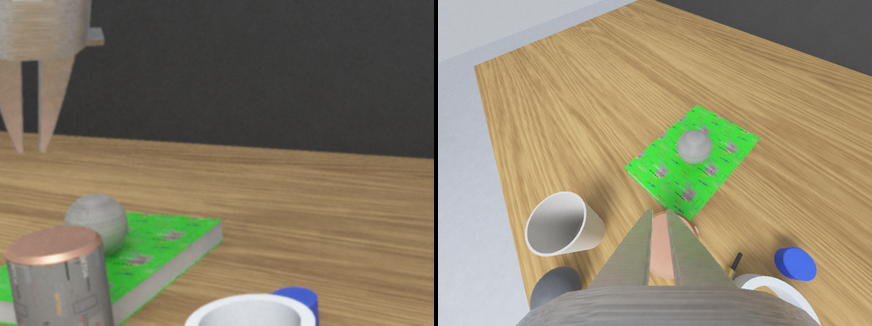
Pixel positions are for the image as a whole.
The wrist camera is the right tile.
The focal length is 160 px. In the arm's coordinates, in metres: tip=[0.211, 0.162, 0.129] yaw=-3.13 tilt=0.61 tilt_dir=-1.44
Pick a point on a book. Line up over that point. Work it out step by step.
Book: pixel (683, 177)
Spot straight below the gripper: (664, 227)
Offset right in the picture ≈ 0.038 m
Offset up in the picture ≈ 0.106 m
Picture right, in the arm's axes = (cos(yaw), sin(yaw)) = (cos(-3.13), sin(-3.13)) = (-1.000, -0.012)
Picture up, in the arm's axes = (-sin(yaw), cos(yaw)) = (0.012, -1.000)
Move = offset right · picture right + offset up · picture up = 0.038 · (-1.000, -0.012) + 0.106 · (0.012, -1.000) = (-0.037, -0.106) m
Goal = tip + move = (0.211, 0.162) + (-0.037, -0.106) = (0.174, 0.056) m
Length of the move = √((-0.037)² + (-0.106)²) = 0.112 m
Lined up before moving (within 0.02 m)? 0.112 ≥ 0.02, so no
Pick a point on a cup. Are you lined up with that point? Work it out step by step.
Cup: pixel (563, 225)
Spot straight below the gripper: (664, 227)
Offset right in the picture ≈ -0.179 m
Offset up in the picture ≈ 0.017 m
Picture right, in the arm's axes = (cos(yaw), sin(yaw)) = (cos(-3.13), sin(-3.13)) = (-1.000, -0.012)
Picture up, in the arm's axes = (-sin(yaw), cos(yaw)) = (0.012, -1.000)
Move = offset right · picture right + offset up · picture up = -0.179 · (-1.000, -0.012) + 0.017 · (0.012, -1.000) = (0.179, -0.015) m
Goal = tip + move = (0.211, 0.162) + (0.179, -0.015) = (0.390, 0.147) m
Length of the move = √(0.179² + (-0.015)²) = 0.180 m
Lined up (within 0.02 m)? 0.180 ≥ 0.02, so no
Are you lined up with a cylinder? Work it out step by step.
Cylinder: pixel (795, 263)
Spot straight below the gripper: (664, 227)
Offset right in the picture ≈ 0.186 m
Offset up in the picture ≈ -0.042 m
Picture right, in the arm's axes = (cos(yaw), sin(yaw)) = (cos(-3.13), sin(-3.13)) = (-1.000, -0.012)
Picture up, in the arm's axes = (-sin(yaw), cos(yaw)) = (0.012, -1.000)
Move = offset right · picture right + offset up · picture up = 0.186 · (-1.000, -0.012) + (-0.042) · (0.012, -1.000) = (-0.187, 0.040) m
Goal = tip + move = (0.211, 0.162) + (-0.187, 0.040) = (0.024, 0.202) m
Length of the move = √((-0.187)² + 0.040²) = 0.191 m
Lined up (within 0.02 m)? 0.191 ≥ 0.02, so no
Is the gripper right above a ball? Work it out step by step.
Ball: pixel (694, 147)
Spot straight below the gripper: (664, 227)
Offset right in the picture ≈ 0.057 m
Offset up in the picture ≈ 0.135 m
Picture right, in the arm's axes = (cos(yaw), sin(yaw)) = (cos(-3.13), sin(-3.13)) = (-1.000, -0.012)
Picture up, in the arm's axes = (-sin(yaw), cos(yaw)) = (0.012, -1.000)
Move = offset right · picture right + offset up · picture up = 0.057 · (-1.000, -0.012) + 0.135 · (0.012, -1.000) = (-0.055, -0.136) m
Goal = tip + move = (0.211, 0.162) + (-0.055, -0.136) = (0.156, 0.026) m
Length of the move = √((-0.055)² + (-0.136)²) = 0.147 m
Lined up (within 0.02 m)? 0.147 ≥ 0.02, so no
